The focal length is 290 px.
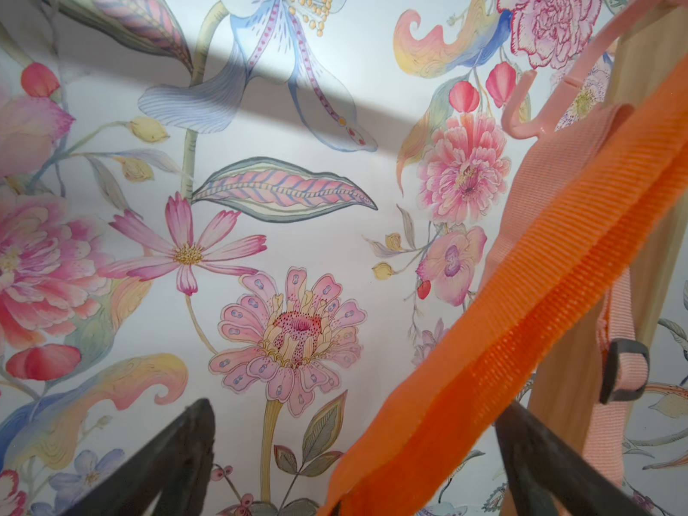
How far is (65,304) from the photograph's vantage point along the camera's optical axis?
0.217 meters

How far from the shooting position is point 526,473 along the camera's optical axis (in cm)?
8.1

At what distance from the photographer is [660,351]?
15.54 inches

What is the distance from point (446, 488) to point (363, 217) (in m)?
0.402

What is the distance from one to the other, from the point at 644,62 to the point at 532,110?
217 mm

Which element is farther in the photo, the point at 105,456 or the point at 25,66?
the point at 105,456

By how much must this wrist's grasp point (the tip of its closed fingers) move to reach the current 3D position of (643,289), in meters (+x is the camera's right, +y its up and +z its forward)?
(0.150, 0.033, 0.046)

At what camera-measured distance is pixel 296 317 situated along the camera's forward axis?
0.285 m

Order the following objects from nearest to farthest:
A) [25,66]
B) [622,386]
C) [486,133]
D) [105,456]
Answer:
1. [622,386]
2. [25,66]
3. [105,456]
4. [486,133]

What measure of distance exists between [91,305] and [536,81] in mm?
487

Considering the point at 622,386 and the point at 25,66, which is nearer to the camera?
the point at 622,386

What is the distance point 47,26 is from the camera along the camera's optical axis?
18.1cm

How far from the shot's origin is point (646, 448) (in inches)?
15.82

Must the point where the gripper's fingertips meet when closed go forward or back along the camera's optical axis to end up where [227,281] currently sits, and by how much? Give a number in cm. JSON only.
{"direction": "forward", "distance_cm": 15.9}

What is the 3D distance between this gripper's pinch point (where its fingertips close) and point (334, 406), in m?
0.250

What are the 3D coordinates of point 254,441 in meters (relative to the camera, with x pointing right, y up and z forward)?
(-0.088, -0.171, 0.296)

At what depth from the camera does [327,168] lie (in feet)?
0.879

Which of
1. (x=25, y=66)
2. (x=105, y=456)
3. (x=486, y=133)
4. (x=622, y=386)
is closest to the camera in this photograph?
(x=622, y=386)

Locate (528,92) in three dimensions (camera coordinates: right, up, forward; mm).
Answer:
(218, 183, 328)

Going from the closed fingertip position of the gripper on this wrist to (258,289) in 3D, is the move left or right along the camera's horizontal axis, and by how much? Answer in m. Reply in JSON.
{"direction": "left", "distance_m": 0.081}

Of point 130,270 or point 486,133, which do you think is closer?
point 130,270

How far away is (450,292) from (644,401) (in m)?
0.352

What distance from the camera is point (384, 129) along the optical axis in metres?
0.279

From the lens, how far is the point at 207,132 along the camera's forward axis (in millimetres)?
227

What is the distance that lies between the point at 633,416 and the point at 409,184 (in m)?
0.482

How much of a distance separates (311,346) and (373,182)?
0.546 feet

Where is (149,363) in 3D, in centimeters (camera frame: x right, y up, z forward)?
(-15.8, -8.0, 24.6)
